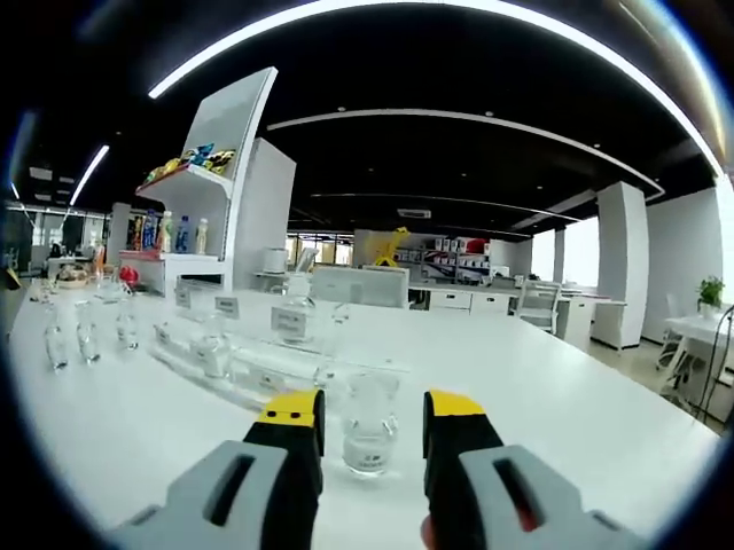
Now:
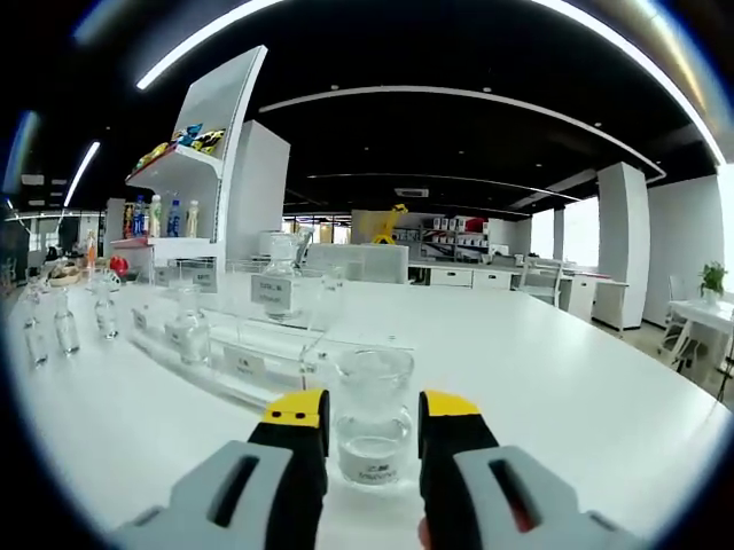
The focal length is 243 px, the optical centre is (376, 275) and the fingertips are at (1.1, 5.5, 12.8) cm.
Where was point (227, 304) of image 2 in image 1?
[247, 328]
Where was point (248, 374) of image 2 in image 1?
[268, 388]
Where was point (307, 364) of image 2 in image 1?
[320, 382]
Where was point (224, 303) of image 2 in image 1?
[244, 327]
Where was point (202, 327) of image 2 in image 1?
[225, 347]
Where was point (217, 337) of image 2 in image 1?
[239, 357]
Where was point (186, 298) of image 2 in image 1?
[211, 322]
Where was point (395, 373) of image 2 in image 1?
[394, 391]
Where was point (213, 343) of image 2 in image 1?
[235, 361]
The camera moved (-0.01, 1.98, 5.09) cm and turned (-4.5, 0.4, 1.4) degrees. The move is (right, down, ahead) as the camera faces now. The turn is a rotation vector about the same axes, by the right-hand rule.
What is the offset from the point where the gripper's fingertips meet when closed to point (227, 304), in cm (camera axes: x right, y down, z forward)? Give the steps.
Match in image 1: (247, 328)
Lens distortion: too large to triangulate
Depth by eye: about 23.2 cm
Right of the camera: about -16.5 cm
Down from the camera: about 3.1 cm
Offset = (right, down, depth) - fingertips = (-16.5, 3.1, 23.2) - (1.1, 5.5, 12.8) = (-17.6, -2.4, 10.4) cm
Between the fingers? no
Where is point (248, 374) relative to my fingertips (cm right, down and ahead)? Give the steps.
Match in image 1: (268, 388)
Lens distortion: too large to triangulate
Depth by eye: about 18.6 cm
Right of the camera: about -11.6 cm
Down from the camera: about 9.0 cm
Offset = (right, down, depth) - fingertips = (-11.6, 9.0, 18.6) - (1.1, 5.5, 12.8) = (-12.7, 3.5, 5.8) cm
Between the fingers? no
